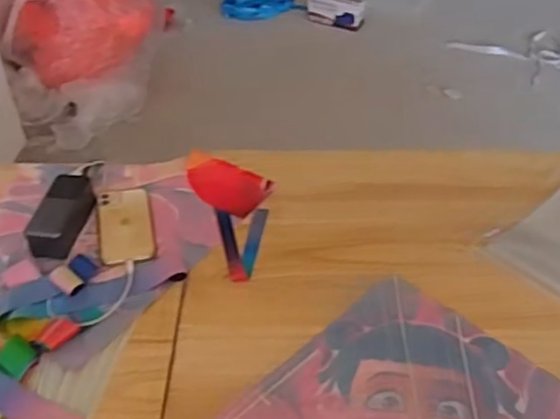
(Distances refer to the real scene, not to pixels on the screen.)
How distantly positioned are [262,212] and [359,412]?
362 mm

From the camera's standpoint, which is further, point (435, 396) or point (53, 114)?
point (53, 114)

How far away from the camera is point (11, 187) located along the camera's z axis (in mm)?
1046

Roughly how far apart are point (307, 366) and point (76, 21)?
1.477 metres

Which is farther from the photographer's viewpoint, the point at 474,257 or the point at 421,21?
the point at 421,21

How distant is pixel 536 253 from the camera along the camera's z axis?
94.0 centimetres

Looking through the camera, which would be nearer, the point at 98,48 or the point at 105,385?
the point at 105,385

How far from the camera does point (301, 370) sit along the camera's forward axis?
804 mm

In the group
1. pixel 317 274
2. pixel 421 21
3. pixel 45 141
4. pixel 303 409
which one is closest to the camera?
pixel 303 409

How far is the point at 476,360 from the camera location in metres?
0.818

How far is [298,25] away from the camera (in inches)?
96.71

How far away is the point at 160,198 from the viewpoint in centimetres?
102.6

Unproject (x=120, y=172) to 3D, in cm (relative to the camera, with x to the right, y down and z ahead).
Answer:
(-25.1, -5.8, 106.9)

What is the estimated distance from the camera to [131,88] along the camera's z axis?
208.1cm

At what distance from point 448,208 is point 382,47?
59.71 inches

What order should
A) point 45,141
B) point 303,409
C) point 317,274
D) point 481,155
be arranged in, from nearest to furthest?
point 303,409
point 317,274
point 481,155
point 45,141

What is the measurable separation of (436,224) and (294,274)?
235 millimetres

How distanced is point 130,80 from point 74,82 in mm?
162

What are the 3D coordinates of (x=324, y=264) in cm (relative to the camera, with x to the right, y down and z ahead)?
(6.5, 7.9, 96.3)

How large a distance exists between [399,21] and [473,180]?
4.902 ft

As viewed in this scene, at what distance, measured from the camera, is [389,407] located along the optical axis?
77.0 centimetres

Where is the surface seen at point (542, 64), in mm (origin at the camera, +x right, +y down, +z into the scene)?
(882, -487, 2228)

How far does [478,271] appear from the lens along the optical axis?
3.135ft
